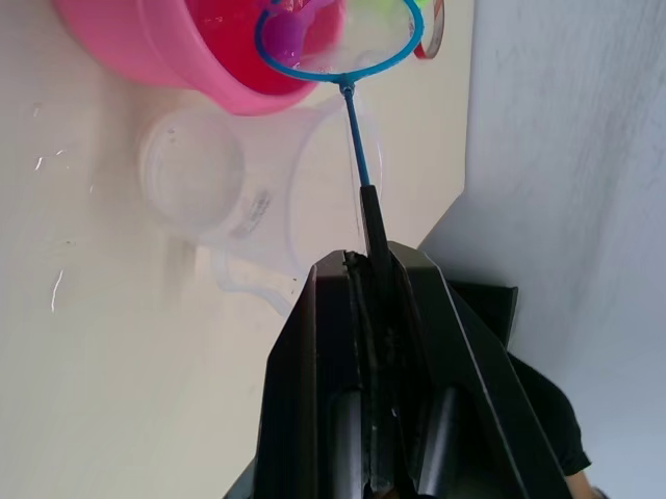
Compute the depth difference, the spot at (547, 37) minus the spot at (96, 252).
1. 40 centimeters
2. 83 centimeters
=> 1.
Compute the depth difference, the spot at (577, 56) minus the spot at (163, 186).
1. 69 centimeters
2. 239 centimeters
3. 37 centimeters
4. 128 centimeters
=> 3.
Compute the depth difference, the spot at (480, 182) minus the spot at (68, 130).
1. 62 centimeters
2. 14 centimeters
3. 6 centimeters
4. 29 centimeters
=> 1.
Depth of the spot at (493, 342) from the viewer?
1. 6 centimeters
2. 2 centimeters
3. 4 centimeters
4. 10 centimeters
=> 1.
